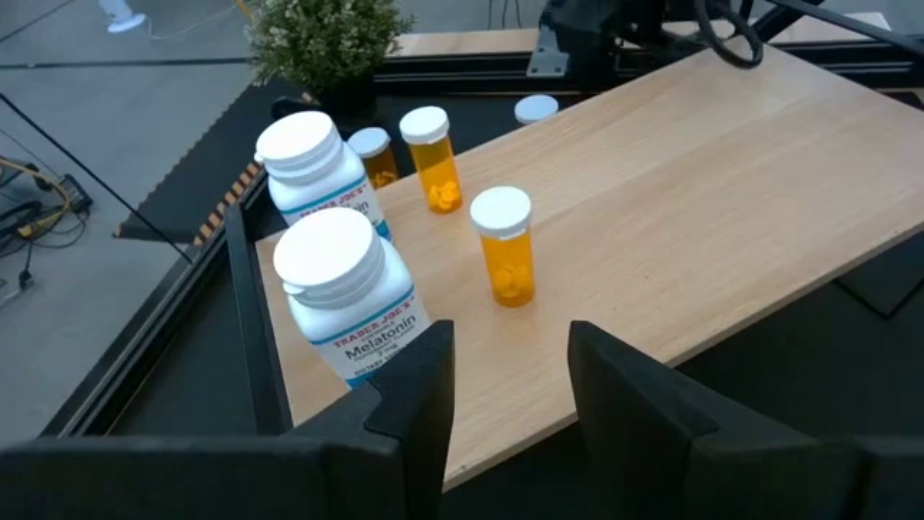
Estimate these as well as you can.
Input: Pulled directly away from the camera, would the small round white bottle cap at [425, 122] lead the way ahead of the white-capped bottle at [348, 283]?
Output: yes
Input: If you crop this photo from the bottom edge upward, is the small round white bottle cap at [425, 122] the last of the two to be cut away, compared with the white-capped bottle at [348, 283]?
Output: yes
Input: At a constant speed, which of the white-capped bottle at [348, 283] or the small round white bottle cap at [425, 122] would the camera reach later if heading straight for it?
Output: the small round white bottle cap
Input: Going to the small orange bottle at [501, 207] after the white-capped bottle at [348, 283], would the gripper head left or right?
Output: right
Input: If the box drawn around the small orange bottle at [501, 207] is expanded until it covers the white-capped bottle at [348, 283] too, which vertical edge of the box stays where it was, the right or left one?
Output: right
